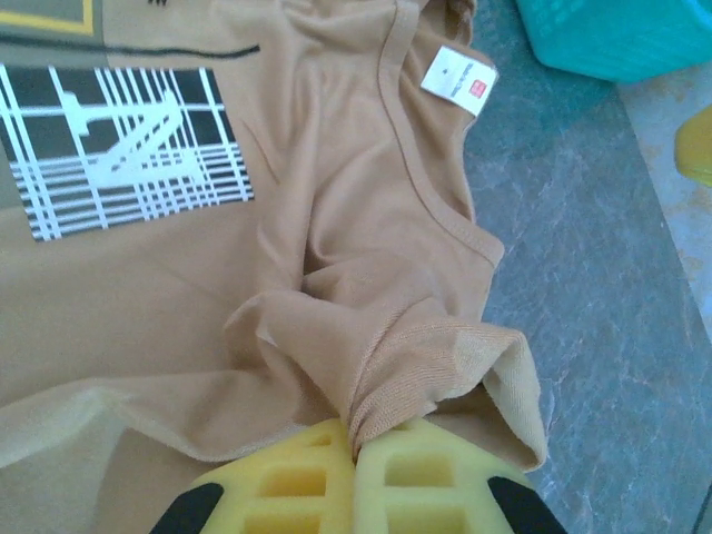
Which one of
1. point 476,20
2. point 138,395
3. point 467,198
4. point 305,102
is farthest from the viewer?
point 476,20

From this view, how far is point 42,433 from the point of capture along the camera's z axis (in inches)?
4.54

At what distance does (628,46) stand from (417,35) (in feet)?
0.644

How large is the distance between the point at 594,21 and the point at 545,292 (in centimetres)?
19.6

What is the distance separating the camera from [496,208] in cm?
27.5

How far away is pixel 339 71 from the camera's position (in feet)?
0.707

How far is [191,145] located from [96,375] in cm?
8.6

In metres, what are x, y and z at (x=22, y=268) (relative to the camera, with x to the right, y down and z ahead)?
(-0.094, 0.000, 0.124)

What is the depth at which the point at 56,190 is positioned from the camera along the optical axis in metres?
0.133

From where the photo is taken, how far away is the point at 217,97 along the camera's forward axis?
0.174 m

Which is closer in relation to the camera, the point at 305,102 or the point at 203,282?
the point at 203,282

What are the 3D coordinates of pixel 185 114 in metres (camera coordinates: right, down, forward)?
(-0.062, -0.058, 0.164)

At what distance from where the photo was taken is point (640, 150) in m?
0.463

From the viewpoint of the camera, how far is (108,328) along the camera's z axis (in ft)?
0.437

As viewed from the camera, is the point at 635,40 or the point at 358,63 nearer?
the point at 358,63

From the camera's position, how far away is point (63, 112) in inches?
5.47

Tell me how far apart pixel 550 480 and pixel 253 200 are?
0.223 metres
